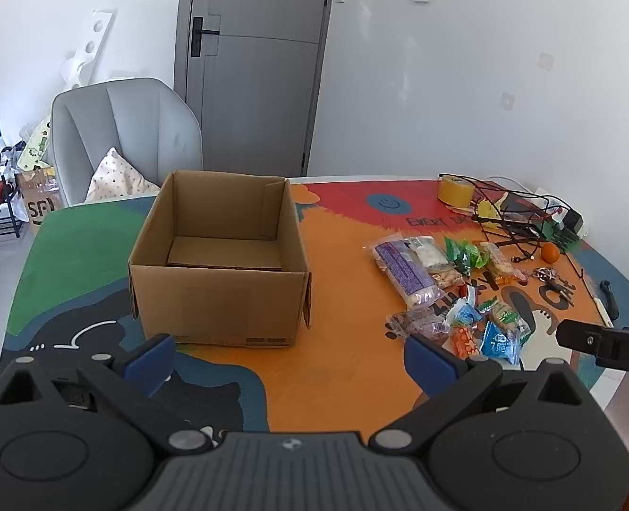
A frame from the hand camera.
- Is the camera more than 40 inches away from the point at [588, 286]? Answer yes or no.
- no
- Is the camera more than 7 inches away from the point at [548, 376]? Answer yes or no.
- no
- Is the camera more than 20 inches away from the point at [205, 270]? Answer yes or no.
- no
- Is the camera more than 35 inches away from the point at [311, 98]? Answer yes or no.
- yes
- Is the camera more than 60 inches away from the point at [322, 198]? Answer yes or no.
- no
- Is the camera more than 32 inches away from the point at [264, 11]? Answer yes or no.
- yes
